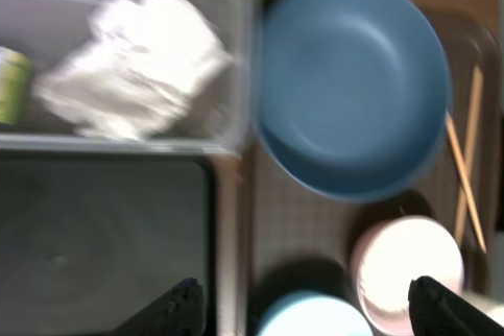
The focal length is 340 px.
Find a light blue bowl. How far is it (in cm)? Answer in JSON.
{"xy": [314, 330], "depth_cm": 35.8}
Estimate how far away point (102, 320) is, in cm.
30.1
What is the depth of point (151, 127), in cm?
26.6
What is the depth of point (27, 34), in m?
0.271
